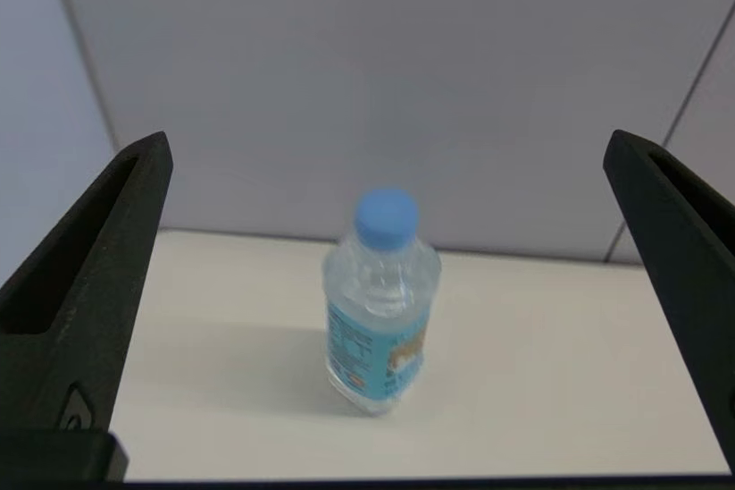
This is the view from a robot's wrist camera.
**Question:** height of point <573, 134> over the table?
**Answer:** It's 13.5 centimeters up.

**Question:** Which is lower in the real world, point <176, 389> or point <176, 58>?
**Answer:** It's point <176, 389>.

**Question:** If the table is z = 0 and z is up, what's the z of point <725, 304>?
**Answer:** It's 32.4 centimeters up.

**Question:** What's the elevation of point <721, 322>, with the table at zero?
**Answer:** Its height is 32.1 centimeters.

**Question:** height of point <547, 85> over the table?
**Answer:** Its height is 17.4 centimeters.

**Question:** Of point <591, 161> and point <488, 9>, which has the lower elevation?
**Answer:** It's point <591, 161>.

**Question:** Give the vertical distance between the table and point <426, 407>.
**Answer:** Its height is 0.0 centimeters.

